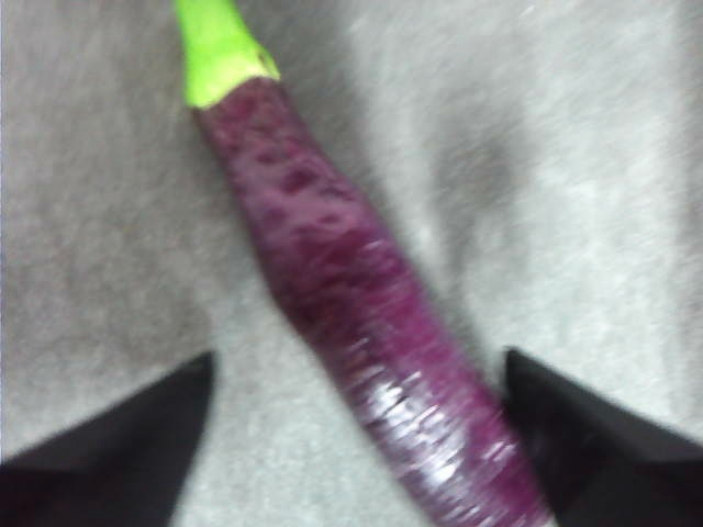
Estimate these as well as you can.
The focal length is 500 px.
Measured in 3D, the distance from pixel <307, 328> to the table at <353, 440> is 5.5 cm.
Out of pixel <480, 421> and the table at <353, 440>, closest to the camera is pixel <480, 421>.
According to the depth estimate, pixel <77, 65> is 12.6 cm from the camera.
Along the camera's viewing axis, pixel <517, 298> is 16.7 cm out.
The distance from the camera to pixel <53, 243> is 12.8 cm.
